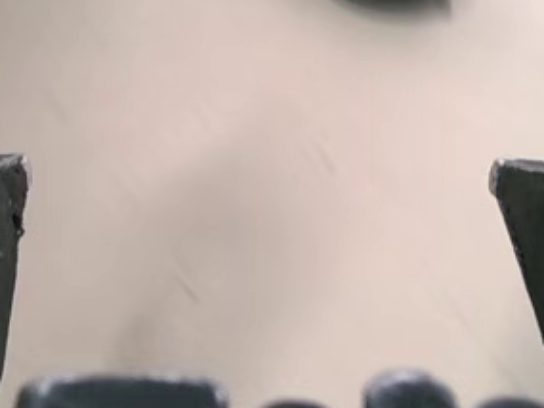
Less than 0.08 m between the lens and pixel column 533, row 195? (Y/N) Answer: N.
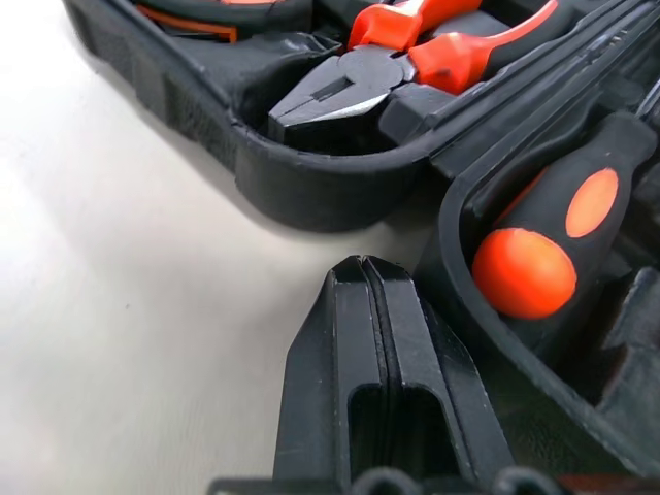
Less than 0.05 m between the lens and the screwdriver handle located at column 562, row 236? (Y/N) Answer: N.
